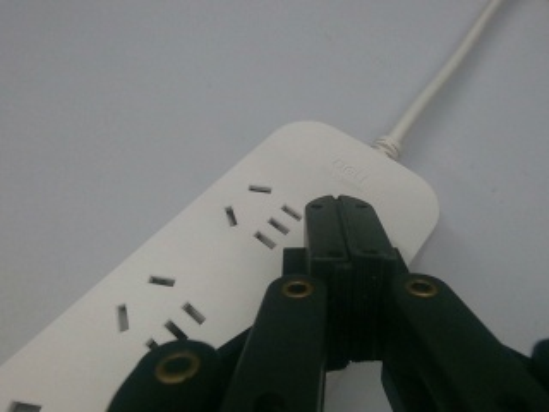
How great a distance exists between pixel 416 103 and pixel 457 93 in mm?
38

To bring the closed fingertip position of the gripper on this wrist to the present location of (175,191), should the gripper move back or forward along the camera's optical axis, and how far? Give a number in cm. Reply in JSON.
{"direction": "forward", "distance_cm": 5.4}

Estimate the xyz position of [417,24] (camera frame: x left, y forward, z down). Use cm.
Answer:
(-8.9, 22.5, -11.2)

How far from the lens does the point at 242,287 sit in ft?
0.348

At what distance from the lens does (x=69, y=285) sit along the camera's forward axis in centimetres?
14.4

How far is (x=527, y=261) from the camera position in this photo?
5.46 inches

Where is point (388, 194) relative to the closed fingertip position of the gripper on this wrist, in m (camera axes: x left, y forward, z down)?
(-0.023, 0.009, -0.010)

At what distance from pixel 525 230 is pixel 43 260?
193 millimetres

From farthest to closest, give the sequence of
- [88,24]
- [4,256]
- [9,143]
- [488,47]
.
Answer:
[88,24] → [488,47] → [9,143] → [4,256]

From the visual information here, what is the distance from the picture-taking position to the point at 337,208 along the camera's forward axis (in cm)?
9.5

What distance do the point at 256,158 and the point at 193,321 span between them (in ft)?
0.193

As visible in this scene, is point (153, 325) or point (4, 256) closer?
point (153, 325)

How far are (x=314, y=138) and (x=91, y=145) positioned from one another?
113 millimetres

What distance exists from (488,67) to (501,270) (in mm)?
124

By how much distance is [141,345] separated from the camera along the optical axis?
3.90 inches

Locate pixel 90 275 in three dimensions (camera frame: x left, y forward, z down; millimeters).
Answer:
(70, 146, 27)

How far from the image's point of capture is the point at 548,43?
0.210 metres

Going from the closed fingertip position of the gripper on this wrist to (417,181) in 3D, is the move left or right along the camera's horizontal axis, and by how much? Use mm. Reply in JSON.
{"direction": "right", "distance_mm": 33}

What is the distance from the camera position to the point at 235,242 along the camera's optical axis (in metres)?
0.114

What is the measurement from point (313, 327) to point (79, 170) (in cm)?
15.3

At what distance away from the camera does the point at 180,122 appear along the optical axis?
0.189m

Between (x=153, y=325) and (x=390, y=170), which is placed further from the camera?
(x=390, y=170)

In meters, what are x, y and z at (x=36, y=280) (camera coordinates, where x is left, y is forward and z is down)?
(0.090, 0.146, 0.028)

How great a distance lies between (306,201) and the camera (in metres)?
0.120

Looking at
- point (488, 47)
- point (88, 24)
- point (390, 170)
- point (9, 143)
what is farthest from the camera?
point (88, 24)

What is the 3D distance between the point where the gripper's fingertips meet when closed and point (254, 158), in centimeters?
3.8
